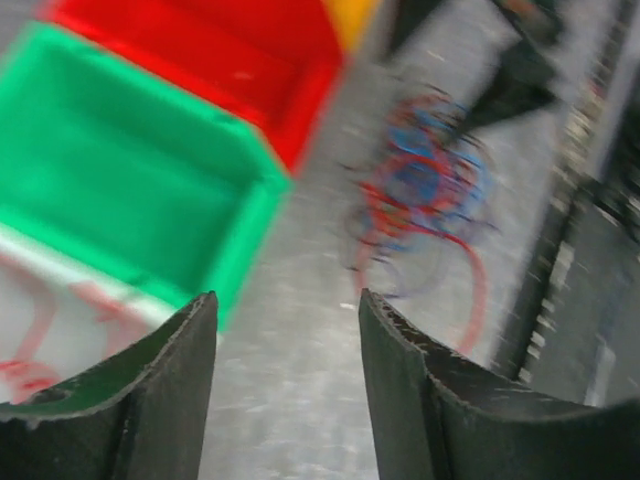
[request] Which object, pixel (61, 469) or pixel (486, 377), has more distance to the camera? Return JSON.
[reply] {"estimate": "pixel (486, 377)"}
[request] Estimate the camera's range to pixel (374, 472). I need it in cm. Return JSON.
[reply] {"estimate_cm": 34.3}
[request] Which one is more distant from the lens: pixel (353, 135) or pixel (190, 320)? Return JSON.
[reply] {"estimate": "pixel (353, 135)"}
